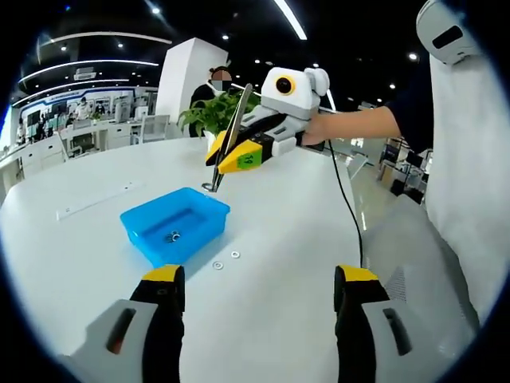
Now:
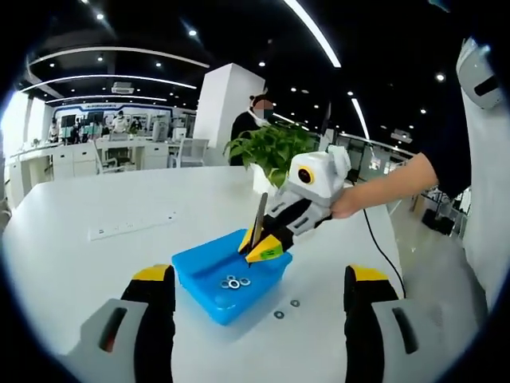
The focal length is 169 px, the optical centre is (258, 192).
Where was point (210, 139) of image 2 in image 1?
[171, 114]
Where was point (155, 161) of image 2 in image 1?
[119, 142]
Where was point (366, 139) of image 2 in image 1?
[333, 110]
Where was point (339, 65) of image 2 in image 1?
[304, 37]
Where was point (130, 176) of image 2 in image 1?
[94, 157]
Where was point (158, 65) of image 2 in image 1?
[120, 45]
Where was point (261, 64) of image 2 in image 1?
[225, 37]
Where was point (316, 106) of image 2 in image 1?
hidden
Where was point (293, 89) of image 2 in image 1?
[257, 61]
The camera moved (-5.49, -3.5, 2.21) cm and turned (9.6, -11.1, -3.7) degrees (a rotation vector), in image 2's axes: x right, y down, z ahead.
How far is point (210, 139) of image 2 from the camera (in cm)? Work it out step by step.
Match in image 1: (171, 114)
Lens distortion: too large to triangulate
Estimated depth ~ 313.3 cm
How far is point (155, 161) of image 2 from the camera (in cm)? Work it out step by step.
Match in image 1: (119, 142)
Lens distortion: too large to triangulate
Estimated depth ~ 217.8 cm
